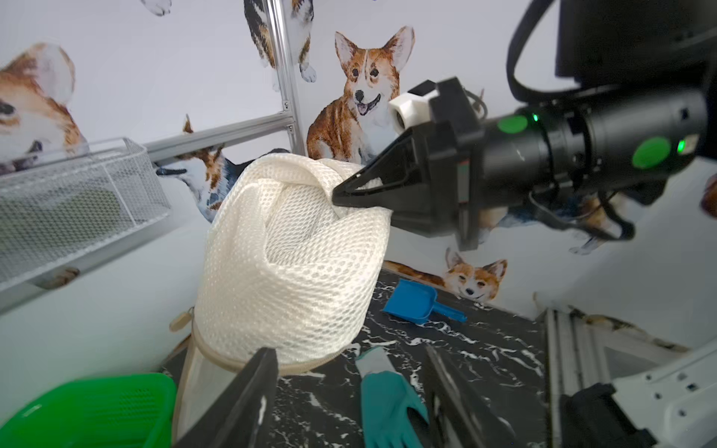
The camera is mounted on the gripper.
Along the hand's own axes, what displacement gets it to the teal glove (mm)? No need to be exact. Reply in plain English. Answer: Using the gripper's own axes, the move from the fingertips to the teal glove is 72 mm to the right, 390 mm down and 210 mm forward.
